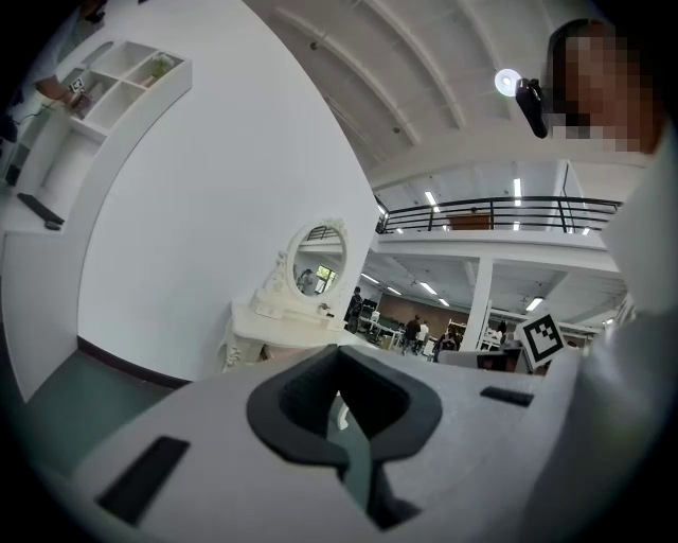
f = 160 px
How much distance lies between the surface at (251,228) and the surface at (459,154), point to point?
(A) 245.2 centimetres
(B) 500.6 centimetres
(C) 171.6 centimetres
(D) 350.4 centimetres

B

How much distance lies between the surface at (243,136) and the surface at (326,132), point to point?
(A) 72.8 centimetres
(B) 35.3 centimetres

A

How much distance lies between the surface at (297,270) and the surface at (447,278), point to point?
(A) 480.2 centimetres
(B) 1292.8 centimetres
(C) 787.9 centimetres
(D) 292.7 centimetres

A

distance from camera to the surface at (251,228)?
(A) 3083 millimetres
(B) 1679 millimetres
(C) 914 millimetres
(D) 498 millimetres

C

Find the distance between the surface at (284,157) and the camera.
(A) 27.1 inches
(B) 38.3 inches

B

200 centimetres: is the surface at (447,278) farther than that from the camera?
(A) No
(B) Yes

B

